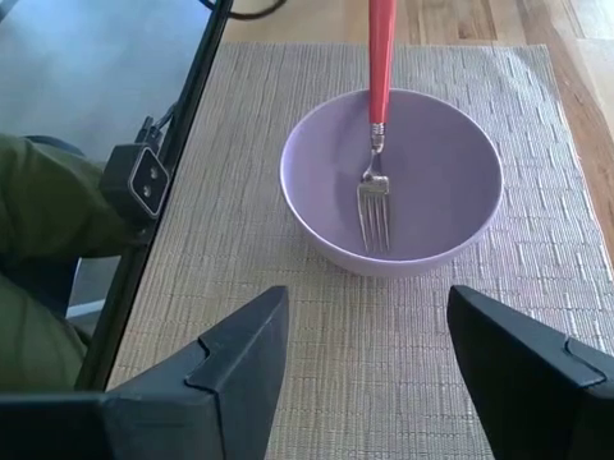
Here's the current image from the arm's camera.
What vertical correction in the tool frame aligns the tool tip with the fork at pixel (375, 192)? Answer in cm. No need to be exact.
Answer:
You'd move 3 centimetres down.
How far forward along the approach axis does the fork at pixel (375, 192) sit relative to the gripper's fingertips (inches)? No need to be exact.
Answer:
Close to 8 inches.
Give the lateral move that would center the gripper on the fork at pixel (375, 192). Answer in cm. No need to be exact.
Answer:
2 centimetres right, roughly.
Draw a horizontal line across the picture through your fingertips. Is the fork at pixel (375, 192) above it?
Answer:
Yes.
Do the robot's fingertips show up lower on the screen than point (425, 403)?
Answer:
No.
